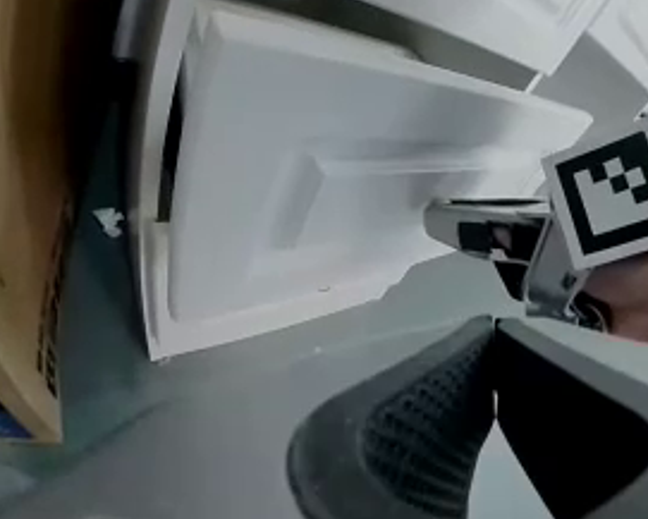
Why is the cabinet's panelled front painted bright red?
It isn't red; the panelled front is white.
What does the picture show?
A wrist-camera view of gripper fingers near a white panelled cabinet front, with a metal tool and a black-and-white square marker beside it.
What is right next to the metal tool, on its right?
A black-and-white square marker
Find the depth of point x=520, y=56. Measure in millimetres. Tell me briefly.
Maybe 284mm.
